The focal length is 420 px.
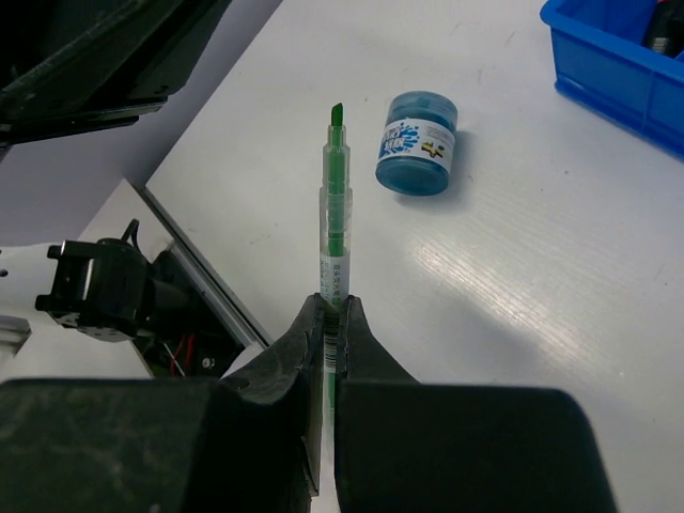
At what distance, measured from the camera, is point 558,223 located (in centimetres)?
32.6

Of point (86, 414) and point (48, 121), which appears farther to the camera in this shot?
point (48, 121)

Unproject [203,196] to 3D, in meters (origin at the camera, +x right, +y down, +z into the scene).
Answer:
(-0.195, -0.076, 0.552)

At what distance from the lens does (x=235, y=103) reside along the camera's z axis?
587mm

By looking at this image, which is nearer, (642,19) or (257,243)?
(642,19)

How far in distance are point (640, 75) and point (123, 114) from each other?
0.993 feet

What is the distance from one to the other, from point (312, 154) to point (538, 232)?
0.262m

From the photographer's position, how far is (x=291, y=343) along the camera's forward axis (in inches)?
3.92

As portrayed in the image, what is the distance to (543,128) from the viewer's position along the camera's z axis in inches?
14.10

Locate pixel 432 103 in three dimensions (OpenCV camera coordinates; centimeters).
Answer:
(6.8, -12.7, 35.2)

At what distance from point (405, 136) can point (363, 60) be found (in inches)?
7.79

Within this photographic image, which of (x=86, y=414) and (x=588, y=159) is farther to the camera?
(x=588, y=159)

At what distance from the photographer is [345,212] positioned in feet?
0.423

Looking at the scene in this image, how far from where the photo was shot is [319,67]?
525mm

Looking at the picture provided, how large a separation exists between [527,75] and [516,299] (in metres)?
0.211

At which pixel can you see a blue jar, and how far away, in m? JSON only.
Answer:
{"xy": [417, 142], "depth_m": 0.342}

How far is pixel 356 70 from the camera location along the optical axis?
49.3cm

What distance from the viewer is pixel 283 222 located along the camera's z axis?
467mm
